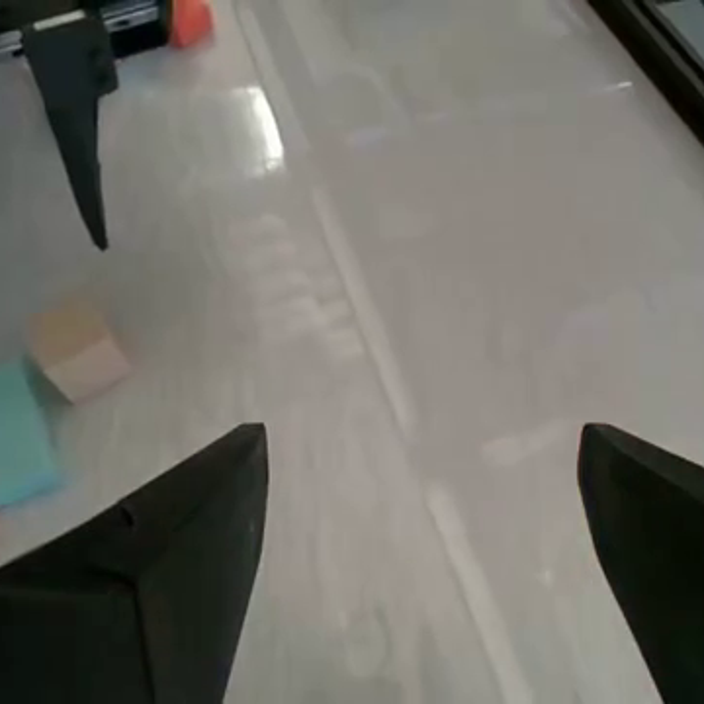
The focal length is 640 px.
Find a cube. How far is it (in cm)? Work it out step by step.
Pixel: (75, 356)
Opposite edges: (52, 310), (97, 392)
Apparent span = √((97 - 52)² + (392 - 310)²) = 94 px
Actual span ≈ 4.1 cm
Distance from the camera = focal length · actual span / apparent span = 640 · 4.1 / 94 = 27.9 cm
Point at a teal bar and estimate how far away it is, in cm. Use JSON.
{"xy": [8, 435], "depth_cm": 26.3}
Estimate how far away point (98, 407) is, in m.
0.287
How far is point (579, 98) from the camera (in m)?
0.391
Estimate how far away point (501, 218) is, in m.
0.344
